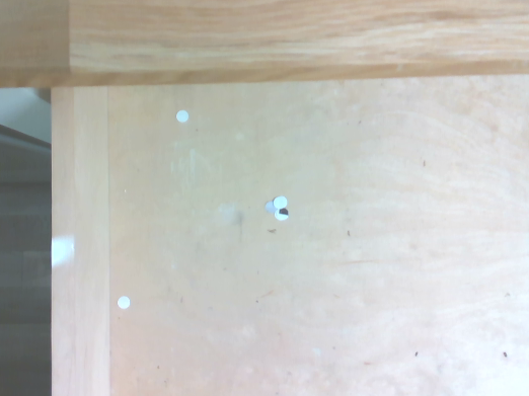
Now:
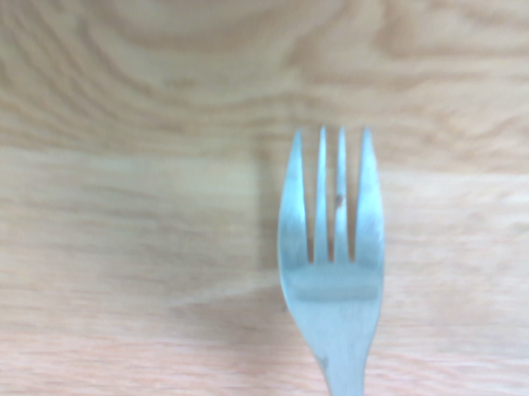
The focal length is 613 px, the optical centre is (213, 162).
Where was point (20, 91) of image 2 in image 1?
out of view
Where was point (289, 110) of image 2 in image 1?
out of view
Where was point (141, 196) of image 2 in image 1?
out of view
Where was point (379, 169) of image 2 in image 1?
out of view
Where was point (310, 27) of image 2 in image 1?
out of view
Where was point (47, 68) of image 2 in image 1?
out of view
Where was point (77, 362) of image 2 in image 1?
out of view
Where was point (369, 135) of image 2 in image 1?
out of view
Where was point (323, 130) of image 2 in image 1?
out of view
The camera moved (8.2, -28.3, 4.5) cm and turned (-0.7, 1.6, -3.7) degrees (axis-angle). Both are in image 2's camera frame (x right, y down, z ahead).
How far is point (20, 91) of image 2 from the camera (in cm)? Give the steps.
Same point in image 1: out of view, so can't triangulate
Depth by eye ≈ 18.5 cm
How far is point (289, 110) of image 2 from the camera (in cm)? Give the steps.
Same point in image 1: out of view, so can't triangulate
Depth by eye ≈ 18.3 cm
